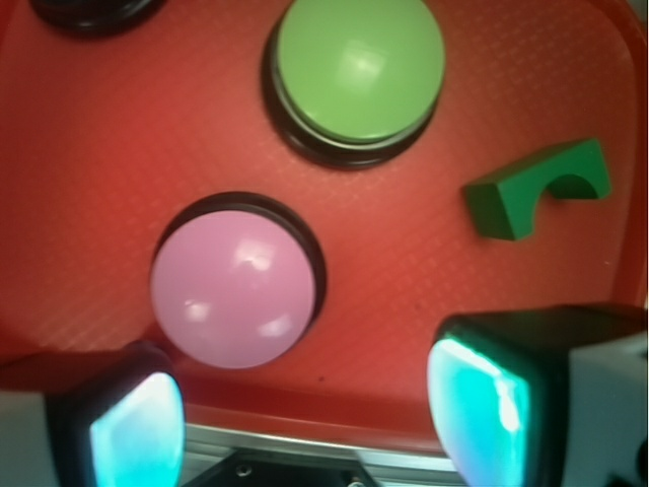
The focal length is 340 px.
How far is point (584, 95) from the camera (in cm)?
18.1
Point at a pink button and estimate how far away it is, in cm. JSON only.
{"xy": [233, 281], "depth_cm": 14.2}
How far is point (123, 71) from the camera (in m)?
0.163
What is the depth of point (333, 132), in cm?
14.0
